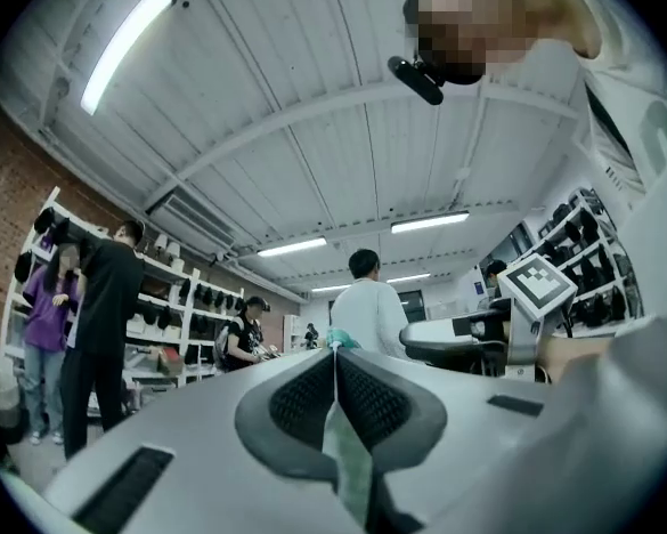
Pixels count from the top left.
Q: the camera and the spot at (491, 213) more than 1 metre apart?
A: yes
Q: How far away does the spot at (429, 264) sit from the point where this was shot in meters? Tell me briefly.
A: The spot at (429, 264) sits 4.40 metres from the camera.
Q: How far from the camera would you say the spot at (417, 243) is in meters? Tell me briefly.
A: The camera sees the spot at (417, 243) at a depth of 3.68 metres.
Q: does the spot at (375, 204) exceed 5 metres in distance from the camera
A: no
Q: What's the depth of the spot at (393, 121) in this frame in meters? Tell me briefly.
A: In this image, the depth of the spot at (393, 121) is roughly 1.37 metres.
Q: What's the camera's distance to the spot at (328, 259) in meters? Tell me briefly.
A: In this image, the depth of the spot at (328, 259) is roughly 4.28 metres.
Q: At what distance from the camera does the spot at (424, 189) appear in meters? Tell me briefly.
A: The spot at (424, 189) appears at a camera distance of 2.23 metres.
